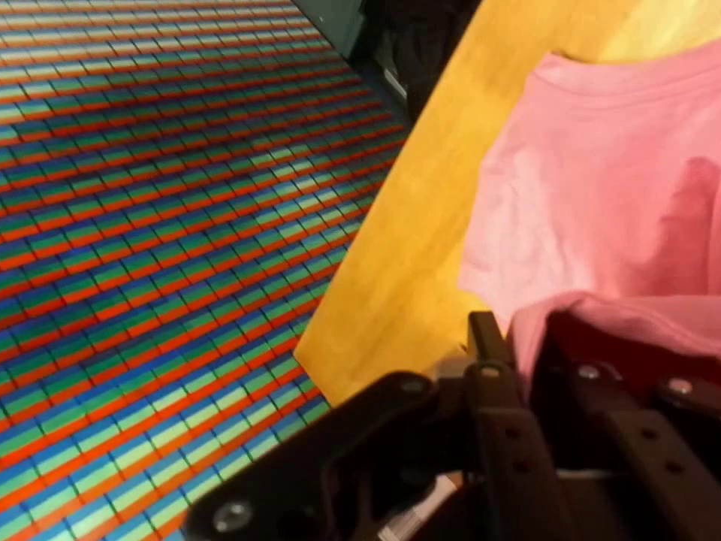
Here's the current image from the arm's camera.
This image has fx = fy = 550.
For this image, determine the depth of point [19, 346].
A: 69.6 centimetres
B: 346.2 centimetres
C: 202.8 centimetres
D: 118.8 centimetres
A
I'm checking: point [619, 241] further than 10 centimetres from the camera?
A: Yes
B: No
A
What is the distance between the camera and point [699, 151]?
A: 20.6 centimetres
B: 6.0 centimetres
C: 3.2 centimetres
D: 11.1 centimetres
A
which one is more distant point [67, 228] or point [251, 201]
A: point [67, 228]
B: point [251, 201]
B
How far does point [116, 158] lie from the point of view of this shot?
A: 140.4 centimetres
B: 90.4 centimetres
B
